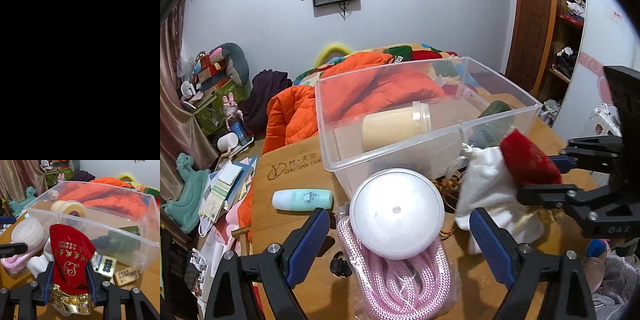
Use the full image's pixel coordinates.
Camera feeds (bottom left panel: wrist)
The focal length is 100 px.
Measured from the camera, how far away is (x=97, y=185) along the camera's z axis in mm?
234

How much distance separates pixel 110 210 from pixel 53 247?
220mm

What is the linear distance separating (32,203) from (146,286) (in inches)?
11.15

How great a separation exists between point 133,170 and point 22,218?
5.627 feet

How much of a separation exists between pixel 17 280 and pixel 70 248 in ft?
0.466

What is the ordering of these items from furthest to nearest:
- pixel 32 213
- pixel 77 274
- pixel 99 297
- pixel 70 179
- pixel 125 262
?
1. pixel 70 179
2. pixel 32 213
3. pixel 125 262
4. pixel 77 274
5. pixel 99 297

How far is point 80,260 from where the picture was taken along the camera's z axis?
4.01 inches

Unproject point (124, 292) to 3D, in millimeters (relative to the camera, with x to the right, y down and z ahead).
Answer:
(38, 43, 71)

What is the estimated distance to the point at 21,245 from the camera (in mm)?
124

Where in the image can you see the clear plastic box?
(103,225)

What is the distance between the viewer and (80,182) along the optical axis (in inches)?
9.84

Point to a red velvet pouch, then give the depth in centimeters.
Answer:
[70,252], 10.1 centimeters

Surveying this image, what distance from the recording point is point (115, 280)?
0.149 metres

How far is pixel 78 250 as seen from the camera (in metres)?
0.103

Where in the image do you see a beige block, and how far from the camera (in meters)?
(126, 276), 0.141 meters

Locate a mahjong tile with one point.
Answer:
(106, 265)

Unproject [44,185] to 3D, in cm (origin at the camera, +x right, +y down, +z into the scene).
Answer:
(-65.9, -106.5, 168.4)

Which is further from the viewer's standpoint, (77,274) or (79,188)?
(79,188)

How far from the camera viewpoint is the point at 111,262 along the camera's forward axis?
154mm

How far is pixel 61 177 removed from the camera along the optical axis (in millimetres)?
1029

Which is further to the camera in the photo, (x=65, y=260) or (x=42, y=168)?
(x=42, y=168)
